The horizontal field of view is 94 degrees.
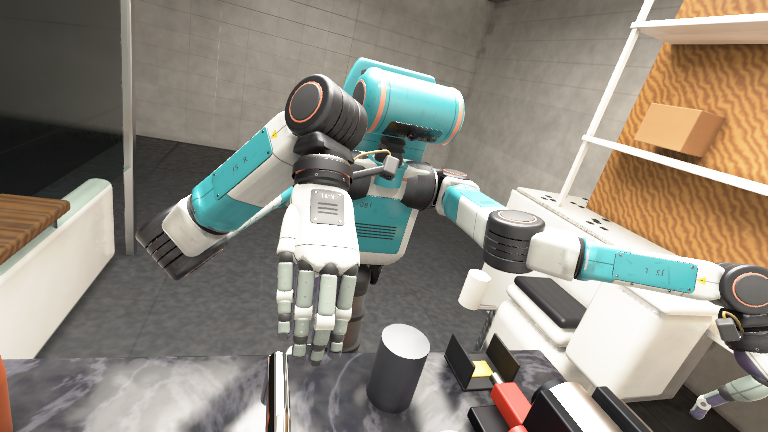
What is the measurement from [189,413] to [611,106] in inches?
146.43

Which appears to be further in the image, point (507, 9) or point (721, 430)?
point (507, 9)

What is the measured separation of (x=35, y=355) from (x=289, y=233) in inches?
73.19

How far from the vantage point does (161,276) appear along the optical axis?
7.185ft

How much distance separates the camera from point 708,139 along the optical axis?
1754 millimetres

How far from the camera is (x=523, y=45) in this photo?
4.40 metres

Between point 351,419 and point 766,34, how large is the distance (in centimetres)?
217.8

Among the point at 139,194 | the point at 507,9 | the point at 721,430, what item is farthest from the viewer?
the point at 507,9

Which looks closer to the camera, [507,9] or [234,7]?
[234,7]

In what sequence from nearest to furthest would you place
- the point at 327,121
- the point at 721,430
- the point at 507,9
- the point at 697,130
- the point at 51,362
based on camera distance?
1. the point at 327,121
2. the point at 51,362
3. the point at 697,130
4. the point at 721,430
5. the point at 507,9

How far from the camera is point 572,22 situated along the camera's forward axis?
3713mm

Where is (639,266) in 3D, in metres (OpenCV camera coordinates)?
(0.385, 0.076, 0.544)

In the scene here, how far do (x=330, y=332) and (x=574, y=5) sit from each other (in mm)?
4544

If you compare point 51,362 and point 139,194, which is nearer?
point 51,362

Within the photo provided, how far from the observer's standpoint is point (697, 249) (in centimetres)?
177.9

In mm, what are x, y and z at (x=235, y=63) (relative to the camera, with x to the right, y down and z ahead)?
(-1869, -1919, 4542)

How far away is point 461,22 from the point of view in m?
5.06

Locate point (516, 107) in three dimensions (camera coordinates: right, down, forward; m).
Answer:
(1.615, -1.322, 4.398)

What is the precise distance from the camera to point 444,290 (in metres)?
2.84

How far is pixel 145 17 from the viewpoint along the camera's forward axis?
4120 millimetres

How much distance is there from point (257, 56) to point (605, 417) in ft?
16.56

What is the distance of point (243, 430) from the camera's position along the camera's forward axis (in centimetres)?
56.4

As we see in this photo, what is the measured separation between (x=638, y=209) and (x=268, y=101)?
433.9cm
